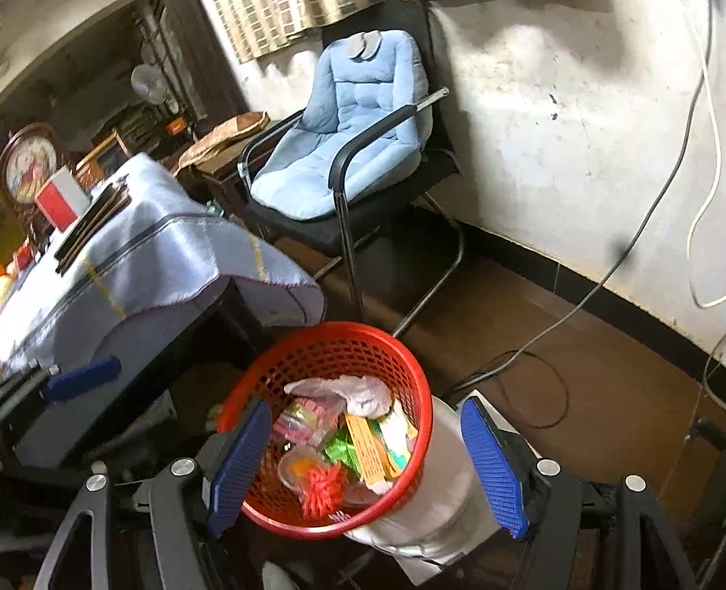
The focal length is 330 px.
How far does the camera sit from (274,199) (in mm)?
824

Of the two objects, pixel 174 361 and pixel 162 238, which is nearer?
pixel 162 238

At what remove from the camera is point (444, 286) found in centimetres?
107.7

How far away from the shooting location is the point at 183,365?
0.31m

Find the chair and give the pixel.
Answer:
(345, 133)

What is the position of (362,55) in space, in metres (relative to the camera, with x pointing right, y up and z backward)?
(-0.005, 0.648, -0.704)

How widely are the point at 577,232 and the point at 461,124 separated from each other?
1.412 feet

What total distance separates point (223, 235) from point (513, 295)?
94.3 centimetres

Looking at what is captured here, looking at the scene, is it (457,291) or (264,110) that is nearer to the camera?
(457,291)

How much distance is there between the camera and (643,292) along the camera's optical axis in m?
0.62

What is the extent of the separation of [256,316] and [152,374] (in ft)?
0.45

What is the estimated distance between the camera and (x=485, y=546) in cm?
47.4

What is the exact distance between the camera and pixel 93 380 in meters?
0.15

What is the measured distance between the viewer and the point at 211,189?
4.864 feet

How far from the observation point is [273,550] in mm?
311

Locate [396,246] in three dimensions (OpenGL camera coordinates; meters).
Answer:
(0.130, 0.193, -1.280)

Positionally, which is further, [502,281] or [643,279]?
[502,281]

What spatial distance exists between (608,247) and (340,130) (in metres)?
0.87
